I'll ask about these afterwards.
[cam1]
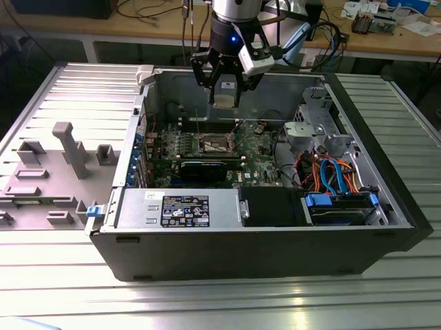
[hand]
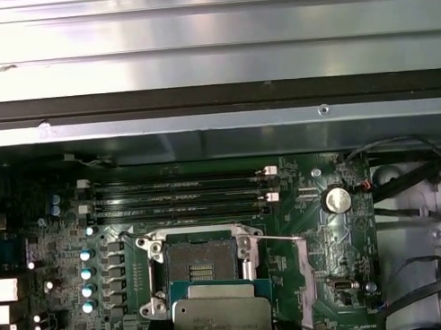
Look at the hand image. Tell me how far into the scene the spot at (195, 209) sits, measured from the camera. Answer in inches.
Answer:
11.3
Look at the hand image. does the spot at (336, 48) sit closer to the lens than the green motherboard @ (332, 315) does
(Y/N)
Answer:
N
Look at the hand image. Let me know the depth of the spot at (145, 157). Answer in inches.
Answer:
11.1
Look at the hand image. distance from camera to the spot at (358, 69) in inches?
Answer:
12.9
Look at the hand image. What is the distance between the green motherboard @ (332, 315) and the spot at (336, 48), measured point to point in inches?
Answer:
9.1
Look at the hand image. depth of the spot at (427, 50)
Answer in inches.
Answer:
13.0
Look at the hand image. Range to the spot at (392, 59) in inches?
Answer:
13.0
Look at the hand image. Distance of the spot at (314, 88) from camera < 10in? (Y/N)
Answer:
Y
